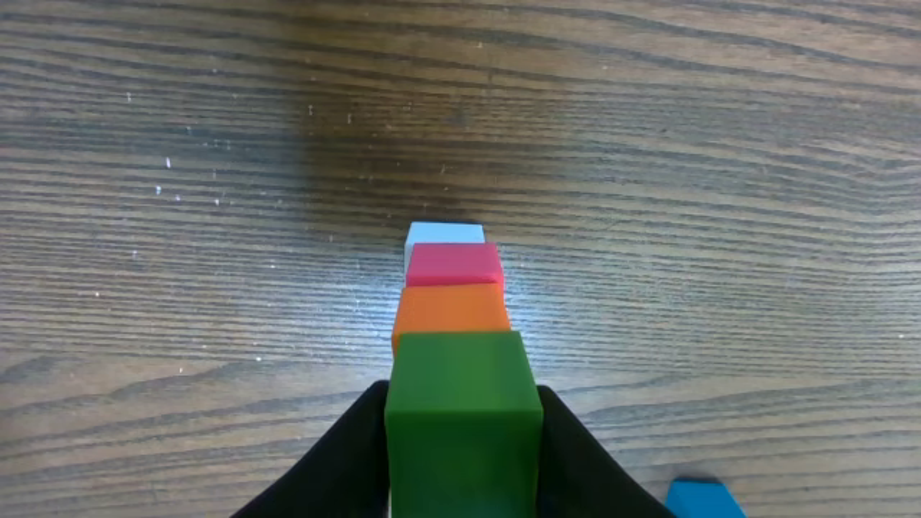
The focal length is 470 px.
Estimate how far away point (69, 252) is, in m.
0.174
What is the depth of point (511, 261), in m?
0.177
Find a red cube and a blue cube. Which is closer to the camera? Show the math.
Red cube: at (456, 262), depth ≈ 12.4 cm
Blue cube: at (705, 498), depth ≈ 20.7 cm
Compare the depths: 12.4 < 20.7
Closer to the camera: red cube
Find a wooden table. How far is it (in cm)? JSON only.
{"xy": [174, 173], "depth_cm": 16.5}
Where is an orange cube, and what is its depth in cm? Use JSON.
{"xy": [449, 308], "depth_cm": 10.6}
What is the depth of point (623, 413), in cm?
20.2
